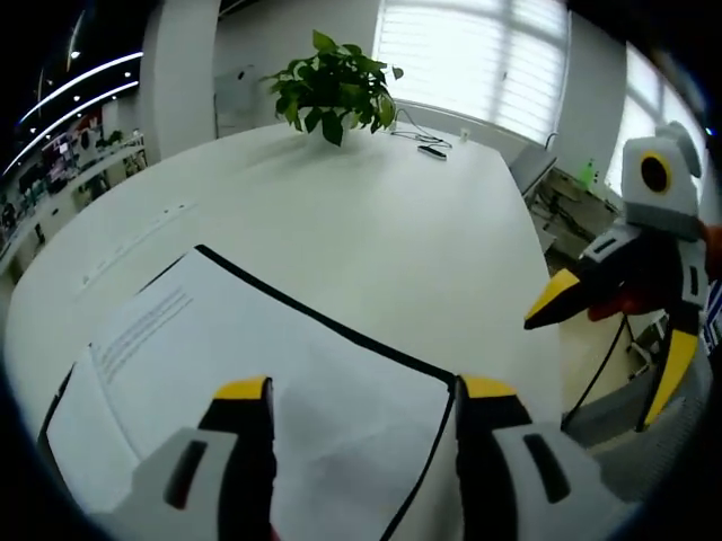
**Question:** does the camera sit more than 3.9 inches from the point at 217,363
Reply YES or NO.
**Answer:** YES

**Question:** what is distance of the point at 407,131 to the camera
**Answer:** 43.3 inches

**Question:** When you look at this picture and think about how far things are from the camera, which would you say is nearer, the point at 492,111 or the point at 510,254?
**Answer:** the point at 510,254

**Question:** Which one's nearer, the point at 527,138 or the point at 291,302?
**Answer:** the point at 291,302

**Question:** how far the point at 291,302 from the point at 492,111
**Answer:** 88.8 inches

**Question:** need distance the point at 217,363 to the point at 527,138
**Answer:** 94.5 inches

